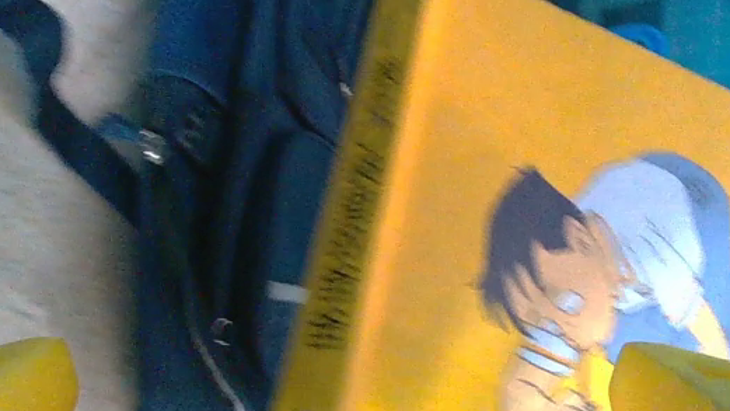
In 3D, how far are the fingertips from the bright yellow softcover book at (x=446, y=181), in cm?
I'd put it at 4.4 cm.
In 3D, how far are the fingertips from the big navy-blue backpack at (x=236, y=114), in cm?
I'd put it at 22.6 cm.
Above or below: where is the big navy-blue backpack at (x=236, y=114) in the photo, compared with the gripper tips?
In the photo, the big navy-blue backpack at (x=236, y=114) is above the gripper tips.
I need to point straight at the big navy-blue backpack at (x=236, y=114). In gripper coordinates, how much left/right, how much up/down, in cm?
You'd move 5.9 cm left and 3.8 cm down.
